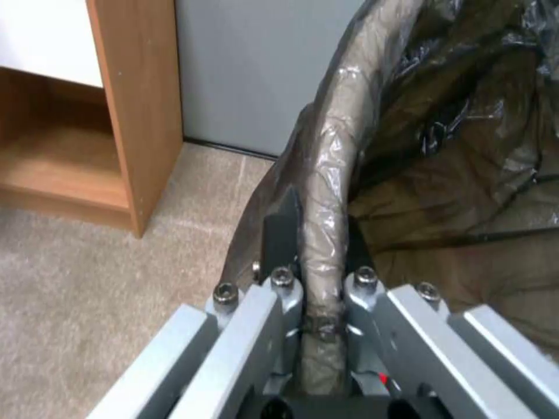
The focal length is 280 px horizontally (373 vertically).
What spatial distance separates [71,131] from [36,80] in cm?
14.5

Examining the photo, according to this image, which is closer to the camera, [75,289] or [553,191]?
[553,191]

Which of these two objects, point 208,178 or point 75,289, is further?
point 208,178

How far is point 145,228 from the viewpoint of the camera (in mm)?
637

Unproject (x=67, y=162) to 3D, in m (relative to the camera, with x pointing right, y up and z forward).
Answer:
(-0.473, 0.082, 0.634)

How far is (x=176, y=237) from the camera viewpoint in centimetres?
63.9

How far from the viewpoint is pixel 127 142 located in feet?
1.700

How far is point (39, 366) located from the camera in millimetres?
452

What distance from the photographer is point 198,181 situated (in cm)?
75.6

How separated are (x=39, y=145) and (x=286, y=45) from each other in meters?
0.601

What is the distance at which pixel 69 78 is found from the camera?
1.477 feet

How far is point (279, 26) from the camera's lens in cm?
67.0

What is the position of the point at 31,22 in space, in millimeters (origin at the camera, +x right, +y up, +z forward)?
(-357, 204, 409)

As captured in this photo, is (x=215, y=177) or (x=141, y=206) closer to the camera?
(x=141, y=206)

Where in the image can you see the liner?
[466,192]

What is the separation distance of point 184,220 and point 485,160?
59.9 centimetres

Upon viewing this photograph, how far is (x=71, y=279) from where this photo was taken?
21.45 inches

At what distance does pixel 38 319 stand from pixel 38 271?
85mm
